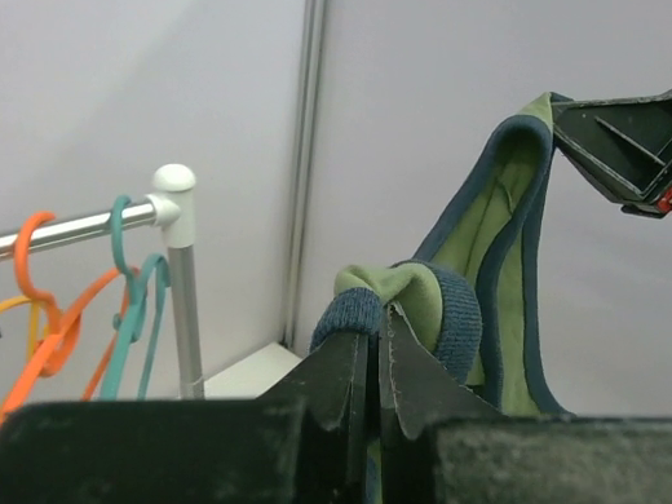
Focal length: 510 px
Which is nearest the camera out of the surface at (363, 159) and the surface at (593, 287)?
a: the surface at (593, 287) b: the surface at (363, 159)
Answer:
a
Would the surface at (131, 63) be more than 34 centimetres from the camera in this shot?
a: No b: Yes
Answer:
b
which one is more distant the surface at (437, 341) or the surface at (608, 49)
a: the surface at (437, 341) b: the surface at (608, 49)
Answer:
b
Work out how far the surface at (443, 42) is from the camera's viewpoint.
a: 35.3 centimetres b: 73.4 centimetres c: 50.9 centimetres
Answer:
b
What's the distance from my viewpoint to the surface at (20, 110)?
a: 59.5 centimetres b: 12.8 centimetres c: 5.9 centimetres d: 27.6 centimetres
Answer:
a
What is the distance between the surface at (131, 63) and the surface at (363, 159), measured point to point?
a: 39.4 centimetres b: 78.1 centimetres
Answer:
a
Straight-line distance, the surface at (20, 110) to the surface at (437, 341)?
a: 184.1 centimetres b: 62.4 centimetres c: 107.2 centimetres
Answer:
b
